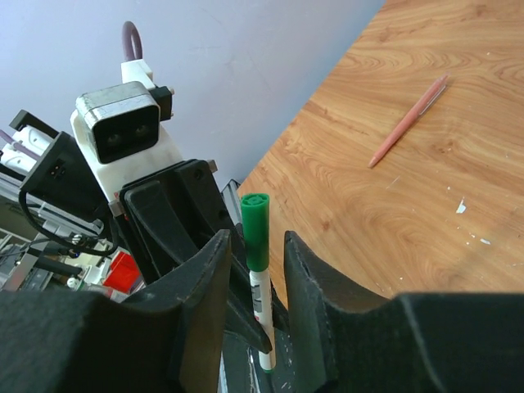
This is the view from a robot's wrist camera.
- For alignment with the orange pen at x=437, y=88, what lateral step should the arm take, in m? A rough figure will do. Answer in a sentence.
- The sideways correction needed to align the end effector with the orange pen at x=437, y=88 is 0.23m right.
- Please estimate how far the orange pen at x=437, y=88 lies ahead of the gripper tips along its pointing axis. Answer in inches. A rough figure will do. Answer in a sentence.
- The axial distance from the jaws to the orange pen at x=437, y=88 is 11in.
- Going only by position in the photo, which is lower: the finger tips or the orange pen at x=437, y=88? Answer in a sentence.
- In the photo, the finger tips appear lower than the orange pen at x=437, y=88.
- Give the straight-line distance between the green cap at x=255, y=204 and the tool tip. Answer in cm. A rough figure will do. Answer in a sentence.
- Measured from the fingertips, the green cap at x=255, y=204 is 3cm away.
